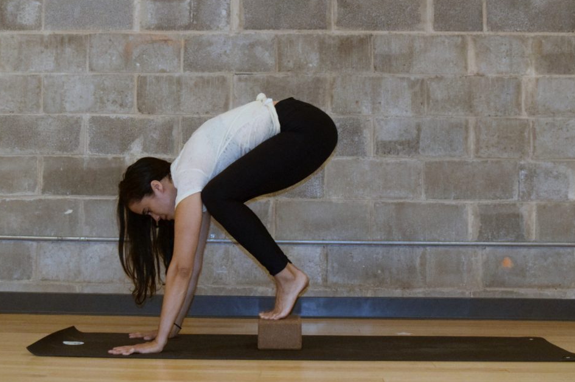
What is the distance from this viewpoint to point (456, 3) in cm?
407

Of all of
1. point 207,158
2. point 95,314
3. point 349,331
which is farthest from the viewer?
point 95,314

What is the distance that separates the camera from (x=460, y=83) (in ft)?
13.3

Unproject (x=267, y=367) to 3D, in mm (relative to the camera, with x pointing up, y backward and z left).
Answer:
(-619, -2356, 70)

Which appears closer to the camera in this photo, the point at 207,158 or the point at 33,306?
the point at 207,158

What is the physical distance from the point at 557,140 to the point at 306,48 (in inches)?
63.3

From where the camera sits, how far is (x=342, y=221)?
13.2 feet

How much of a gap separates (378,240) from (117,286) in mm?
1603

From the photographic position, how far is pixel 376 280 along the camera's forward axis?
404 centimetres

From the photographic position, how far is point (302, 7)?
13.4ft

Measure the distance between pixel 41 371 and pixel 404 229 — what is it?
2380 millimetres

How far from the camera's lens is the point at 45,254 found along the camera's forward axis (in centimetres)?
412

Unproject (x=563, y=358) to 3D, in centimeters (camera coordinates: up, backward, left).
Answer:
(-62, -249, -102)

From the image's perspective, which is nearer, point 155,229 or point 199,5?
point 155,229

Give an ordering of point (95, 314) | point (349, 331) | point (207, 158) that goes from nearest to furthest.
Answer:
point (207, 158), point (349, 331), point (95, 314)

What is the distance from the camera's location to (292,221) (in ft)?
13.3

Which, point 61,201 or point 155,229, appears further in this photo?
point 61,201

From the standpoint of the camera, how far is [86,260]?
13.5 ft

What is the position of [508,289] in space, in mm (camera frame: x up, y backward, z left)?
(-588, -4028, -1318)

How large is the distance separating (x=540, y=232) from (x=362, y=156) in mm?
1153

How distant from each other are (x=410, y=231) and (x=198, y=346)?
1719 mm

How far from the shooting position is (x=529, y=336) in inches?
125

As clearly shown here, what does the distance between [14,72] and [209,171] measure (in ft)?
6.95
